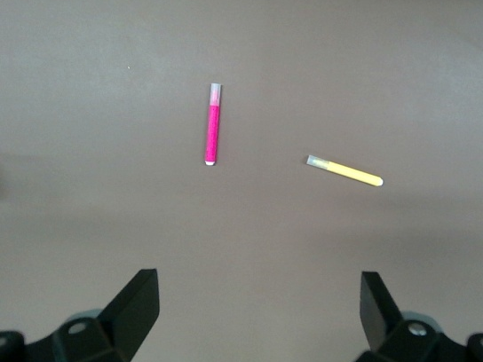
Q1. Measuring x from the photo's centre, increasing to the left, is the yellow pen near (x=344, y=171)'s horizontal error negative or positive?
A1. Negative

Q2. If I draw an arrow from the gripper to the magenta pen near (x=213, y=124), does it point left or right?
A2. Left

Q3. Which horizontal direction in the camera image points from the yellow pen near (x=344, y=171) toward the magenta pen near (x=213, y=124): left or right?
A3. Left

